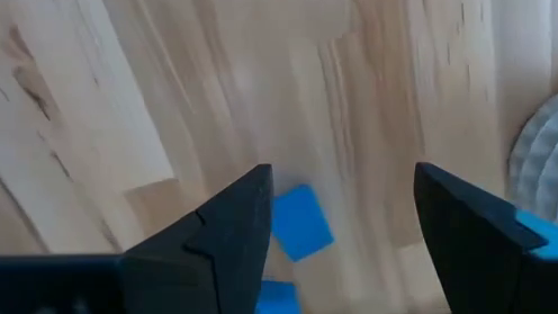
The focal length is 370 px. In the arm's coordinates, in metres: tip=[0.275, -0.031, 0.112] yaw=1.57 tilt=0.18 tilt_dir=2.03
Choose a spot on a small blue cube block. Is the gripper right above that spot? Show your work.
Small blue cube block: pixel (303, 222)
Spot straight below the gripper: (298, 92)
Offset right in the picture: about 0.000 m
Offset up in the picture: about -0.079 m
Picture right, in the arm's axes = (cos(yaw), sin(yaw)) = (cos(1.57), sin(1.57)) = (0.001, 1.000)
Picture up, in the arm's axes = (-sin(yaw), cos(yaw)) = (-1.000, 0.001)
Move = offset right * picture right + offset up * picture up = 0.000 * (0.001, 1.000) + (-0.079) * (-1.000, 0.001) = (0.079, 0.000) m
Goal = tip + move = (0.275, -0.031) + (0.079, 0.000) = (0.354, -0.031) m
Length of the move = sqrt(0.079^2 + 0.000^2) = 0.079 m
Lined up (within 0.02 m)? 0.079 >= 0.02, so no
